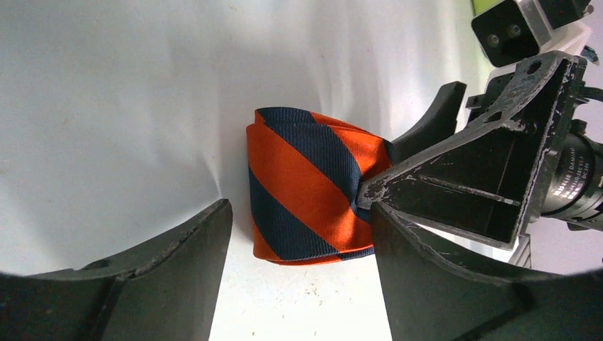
### How far back from the lens is pixel (33,118)? I need it in cm. Just the number.
10.8

### Give me the range from the camera to pixel (175,96). I need it in cm. Just the number.
14.3

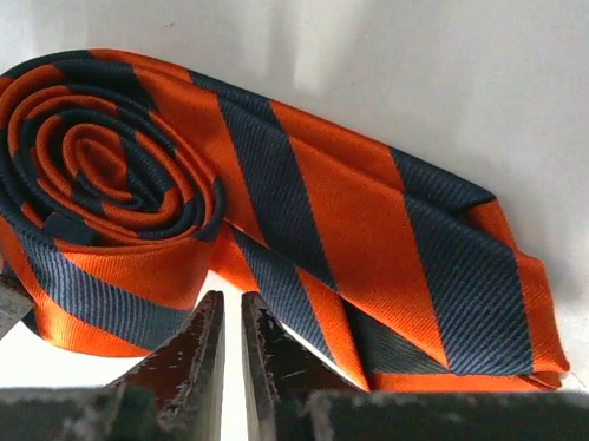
### How far back from the lens is pixel (110,112)? I need it in cm. Just the number.
14.1

### Give me the range from the camera to pixel (442,85). I need it in cm. Just the number.
11.6

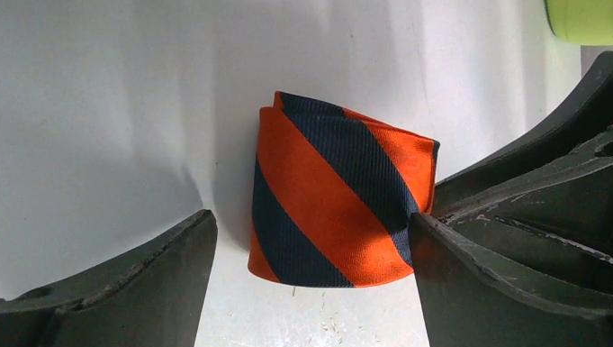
### How far back from the lens is pixel (389,91)? I need it in cm. Just the number.
24.4

### Give me the range from the camera to pixel (82,34). I need it in cm. Just the number.
12.8

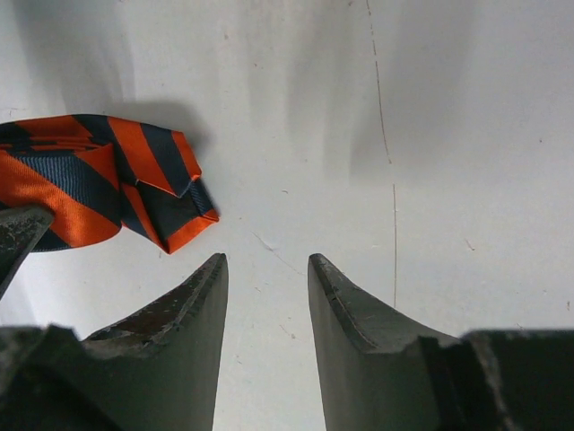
### How far back from the lens is pixel (338,212)? I need it in cm. Just the number.
17.2

### Give me the range from the camera to pixel (382,160). I need it in cm. Just the number.
15.5

